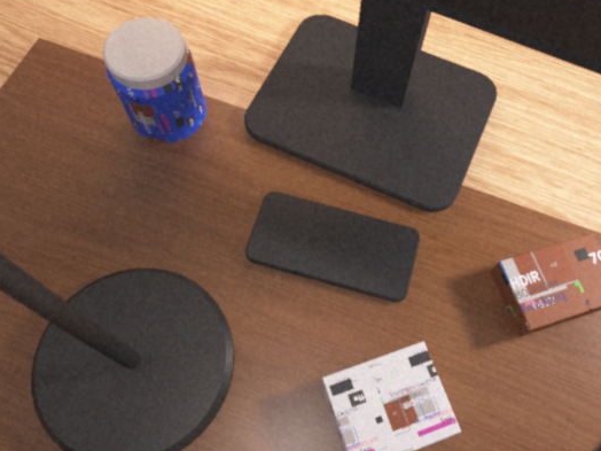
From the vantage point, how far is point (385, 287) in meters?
0.483

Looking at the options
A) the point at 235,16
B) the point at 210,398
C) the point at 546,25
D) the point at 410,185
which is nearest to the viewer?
the point at 546,25

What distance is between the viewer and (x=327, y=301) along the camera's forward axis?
488 millimetres

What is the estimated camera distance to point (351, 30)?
59.3cm

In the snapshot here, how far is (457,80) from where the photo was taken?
56.6 cm

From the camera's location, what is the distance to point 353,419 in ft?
1.385

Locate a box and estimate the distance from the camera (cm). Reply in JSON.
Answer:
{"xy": [389, 406], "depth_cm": 42.5}

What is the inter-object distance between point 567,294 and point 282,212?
0.253 metres

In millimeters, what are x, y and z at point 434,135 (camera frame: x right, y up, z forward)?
(130, 87, 541)

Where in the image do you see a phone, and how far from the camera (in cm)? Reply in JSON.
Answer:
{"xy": [334, 246], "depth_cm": 49.9}

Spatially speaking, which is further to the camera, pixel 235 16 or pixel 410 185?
pixel 235 16

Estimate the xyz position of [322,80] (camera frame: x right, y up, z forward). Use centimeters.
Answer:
(2.3, 14.5, 56.8)

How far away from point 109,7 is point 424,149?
37.1cm

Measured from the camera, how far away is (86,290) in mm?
476

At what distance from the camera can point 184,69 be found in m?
0.486

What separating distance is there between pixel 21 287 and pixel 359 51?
1.142 feet

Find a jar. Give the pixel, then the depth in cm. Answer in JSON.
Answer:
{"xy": [155, 79], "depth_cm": 46.6}

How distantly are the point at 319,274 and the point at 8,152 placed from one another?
0.317m

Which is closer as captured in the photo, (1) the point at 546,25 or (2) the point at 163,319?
(1) the point at 546,25

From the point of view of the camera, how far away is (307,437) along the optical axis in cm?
44.5
